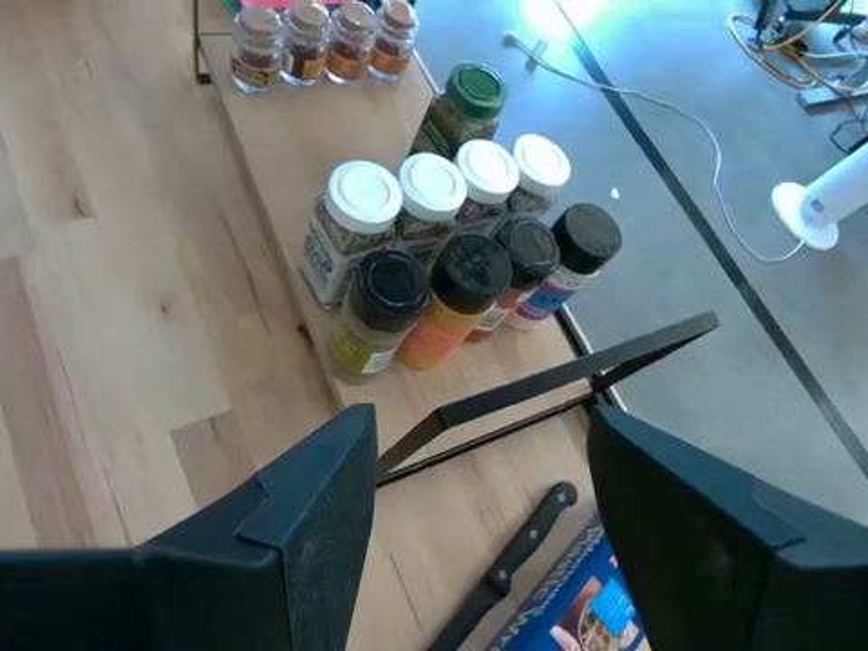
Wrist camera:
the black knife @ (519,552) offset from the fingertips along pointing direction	0.25 metres
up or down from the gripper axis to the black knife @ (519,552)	down
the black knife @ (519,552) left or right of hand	right
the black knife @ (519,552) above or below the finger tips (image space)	below
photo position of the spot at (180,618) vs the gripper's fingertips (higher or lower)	lower
